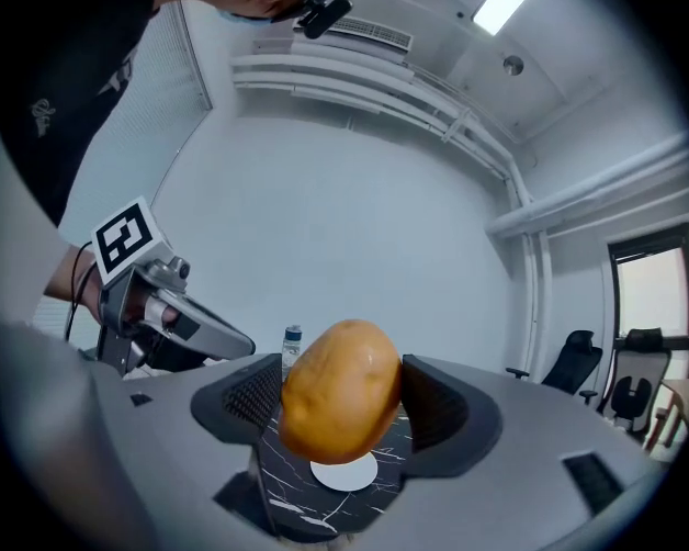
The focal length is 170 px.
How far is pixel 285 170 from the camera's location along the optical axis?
1125 mm

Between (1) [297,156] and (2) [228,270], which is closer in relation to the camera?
(2) [228,270]

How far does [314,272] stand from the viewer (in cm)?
107.5

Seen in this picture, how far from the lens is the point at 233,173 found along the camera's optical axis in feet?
3.393

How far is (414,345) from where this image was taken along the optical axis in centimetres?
114.7

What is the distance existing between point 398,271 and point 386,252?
0.165 metres

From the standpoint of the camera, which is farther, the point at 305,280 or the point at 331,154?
the point at 331,154

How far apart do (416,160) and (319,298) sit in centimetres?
162.2

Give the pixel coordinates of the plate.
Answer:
(345,475)

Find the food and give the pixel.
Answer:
(341,405)

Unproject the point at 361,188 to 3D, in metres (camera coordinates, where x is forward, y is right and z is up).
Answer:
(1.228, 0.136, 0.697)

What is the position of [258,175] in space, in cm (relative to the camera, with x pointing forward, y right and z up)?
(107.6, -66.3, 77.3)

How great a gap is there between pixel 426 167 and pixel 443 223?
63.7 centimetres

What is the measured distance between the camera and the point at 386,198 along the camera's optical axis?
49.74 inches

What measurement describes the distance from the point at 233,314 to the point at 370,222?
3.778 ft

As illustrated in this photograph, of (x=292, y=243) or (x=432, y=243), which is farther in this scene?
(x=432, y=243)

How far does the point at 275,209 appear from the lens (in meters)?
1.075

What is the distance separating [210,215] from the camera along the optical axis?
0.970m

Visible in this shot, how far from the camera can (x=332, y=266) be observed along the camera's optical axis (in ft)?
3.625
